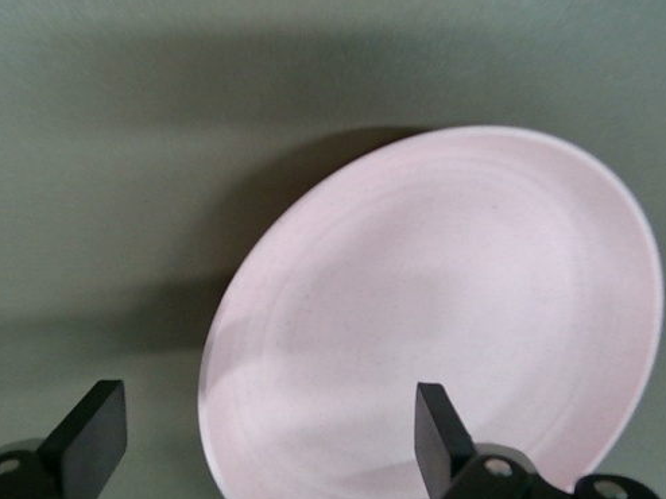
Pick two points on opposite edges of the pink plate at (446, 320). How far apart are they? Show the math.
Actual size: about 19.4 cm
Opposite edges: (198, 386), (660, 271)
Apparent size = sqrt((660 - 198)^2 + (386 - 271)^2) = 476 px
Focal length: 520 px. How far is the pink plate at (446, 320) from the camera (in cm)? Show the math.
Distance = focal length * actual size / apparent size = 520 * 19.4 / 476 = 21.2 cm
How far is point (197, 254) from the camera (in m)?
0.202
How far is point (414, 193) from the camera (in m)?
0.209
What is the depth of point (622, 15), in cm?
21.5
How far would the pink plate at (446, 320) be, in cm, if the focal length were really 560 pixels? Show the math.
Distance = focal length * actual size / apparent size = 560 * 19.4 / 476 = 22.8 cm
